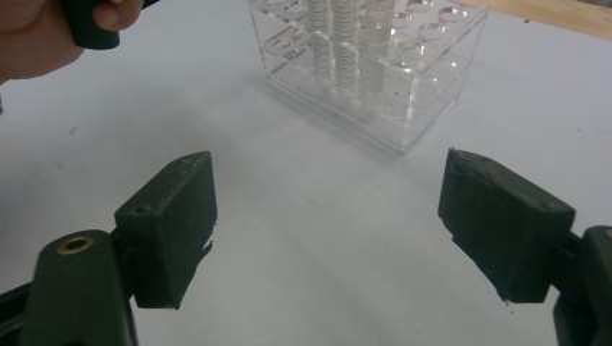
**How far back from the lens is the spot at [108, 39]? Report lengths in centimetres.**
18.3 centimetres

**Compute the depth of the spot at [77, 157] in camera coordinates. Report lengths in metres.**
0.261 metres

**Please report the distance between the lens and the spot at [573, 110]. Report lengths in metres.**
0.233 metres

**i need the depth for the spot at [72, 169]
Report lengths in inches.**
10.0 inches

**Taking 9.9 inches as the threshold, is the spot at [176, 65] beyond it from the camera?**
Yes

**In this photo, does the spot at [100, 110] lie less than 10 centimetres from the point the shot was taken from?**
No

